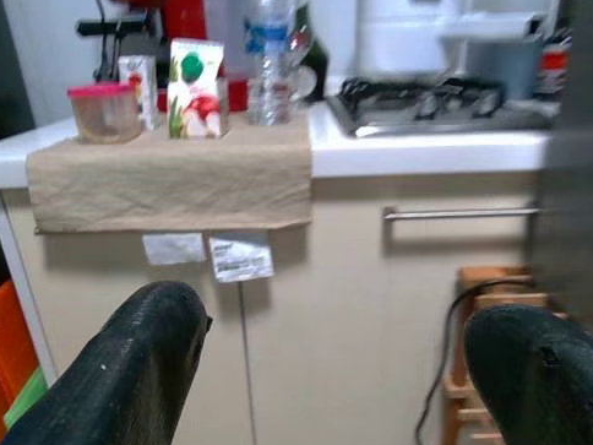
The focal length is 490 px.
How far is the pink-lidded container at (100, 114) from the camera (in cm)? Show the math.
Actual span ~ 7.6 cm
Opposite edges: (75, 119), (137, 107)
Span in pixels = sqrt((137 - 75)**2 + (119 - 107)**2) = 63 px
Depth = focal length * actual span / span in pixels = 490 * 7.6 / 63 = 59.1 cm
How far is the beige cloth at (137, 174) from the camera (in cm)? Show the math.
Actual span ~ 31.6 cm
Opposite edges: (28, 176), (309, 171)
Span in pixels = sqrt((309 - 28)**2 + (176 - 171)**2) = 281 px
Depth = focal length * actual span / span in pixels = 490 * 31.6 / 281 = 55.1 cm
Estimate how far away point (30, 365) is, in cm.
71.0
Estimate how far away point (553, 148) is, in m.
0.524
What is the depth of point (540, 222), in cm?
55.2
